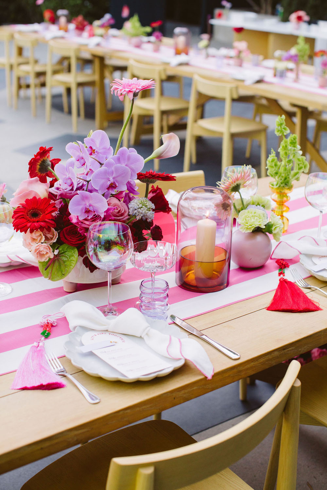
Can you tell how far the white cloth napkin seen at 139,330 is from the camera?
Around 62.5 inches.
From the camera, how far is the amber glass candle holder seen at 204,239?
Estimated at 70.8 inches.
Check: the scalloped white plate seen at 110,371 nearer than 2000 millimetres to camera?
yes
